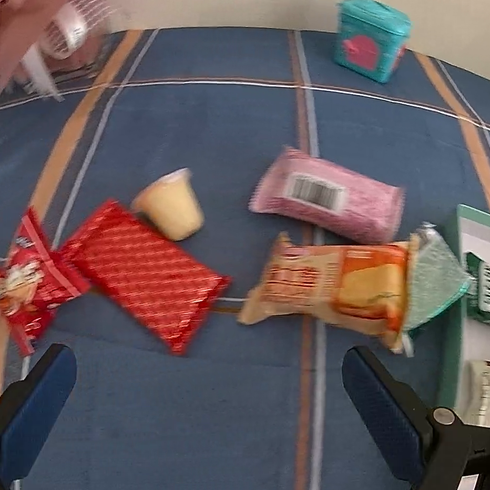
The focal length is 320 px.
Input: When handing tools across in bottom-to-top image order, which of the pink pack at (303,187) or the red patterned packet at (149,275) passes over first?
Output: The red patterned packet
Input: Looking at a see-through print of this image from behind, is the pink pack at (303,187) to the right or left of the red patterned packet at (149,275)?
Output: Left
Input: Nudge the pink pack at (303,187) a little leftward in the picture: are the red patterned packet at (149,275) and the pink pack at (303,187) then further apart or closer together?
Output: Closer together
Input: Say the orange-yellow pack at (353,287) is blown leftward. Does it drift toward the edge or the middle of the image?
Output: The middle
